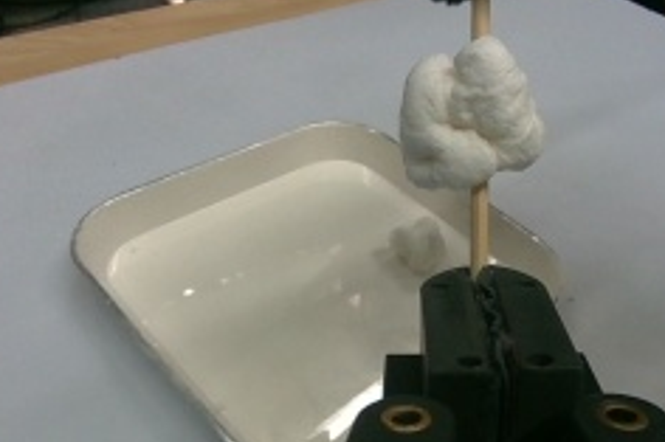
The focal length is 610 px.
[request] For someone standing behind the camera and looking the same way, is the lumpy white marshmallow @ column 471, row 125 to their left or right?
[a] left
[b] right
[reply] [b] right
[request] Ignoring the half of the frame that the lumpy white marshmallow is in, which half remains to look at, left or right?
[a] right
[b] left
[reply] [b] left
